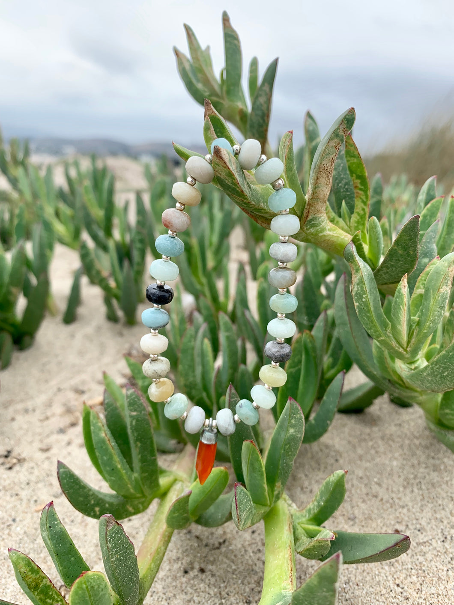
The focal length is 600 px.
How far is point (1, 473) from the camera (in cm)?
21.6
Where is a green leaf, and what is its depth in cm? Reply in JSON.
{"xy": [283, 449], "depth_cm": 15.9}
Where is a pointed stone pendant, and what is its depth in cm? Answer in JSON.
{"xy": [206, 454], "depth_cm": 16.3}
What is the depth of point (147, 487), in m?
0.173
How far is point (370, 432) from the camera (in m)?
0.223
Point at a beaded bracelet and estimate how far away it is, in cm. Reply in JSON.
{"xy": [276, 300], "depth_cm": 16.6}
